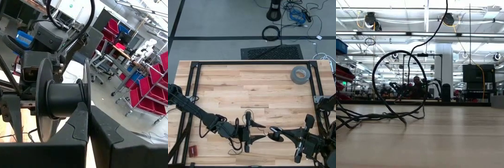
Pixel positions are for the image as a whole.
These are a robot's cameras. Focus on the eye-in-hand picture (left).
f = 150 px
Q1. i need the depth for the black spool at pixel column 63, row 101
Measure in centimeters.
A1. Depth: 12.7 cm.

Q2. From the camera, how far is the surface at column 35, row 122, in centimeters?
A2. Estimated at 62.7 cm.

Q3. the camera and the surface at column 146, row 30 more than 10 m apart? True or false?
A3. False.

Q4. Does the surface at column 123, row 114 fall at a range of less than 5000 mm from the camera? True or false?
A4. True.

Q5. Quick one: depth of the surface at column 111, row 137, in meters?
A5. Roughly 0.063 m.

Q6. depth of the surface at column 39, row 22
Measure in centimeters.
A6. Around 27.2 cm.

